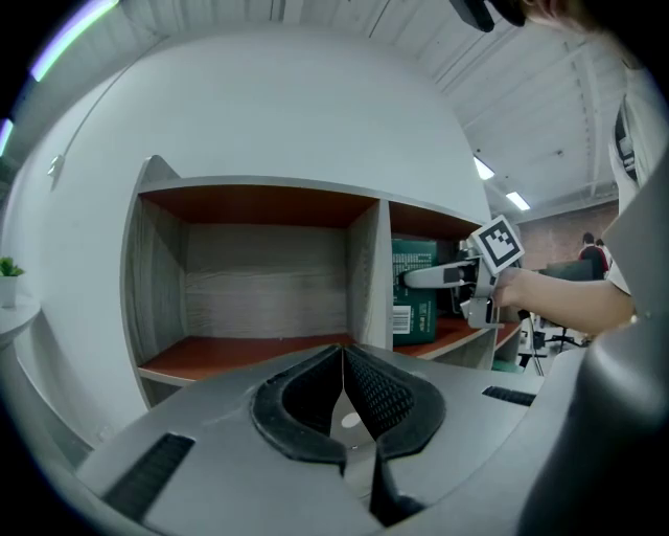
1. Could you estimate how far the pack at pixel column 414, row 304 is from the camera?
21.8 cm
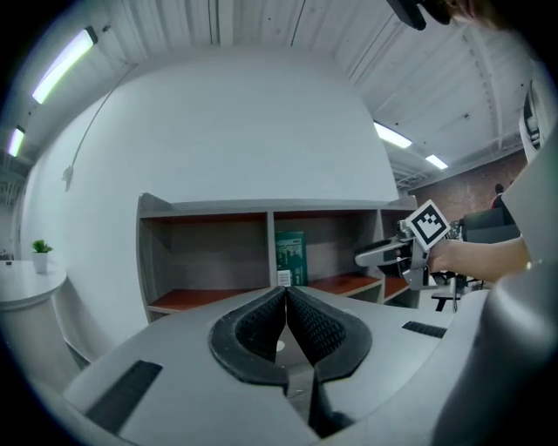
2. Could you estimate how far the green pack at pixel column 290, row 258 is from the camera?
32.6 cm
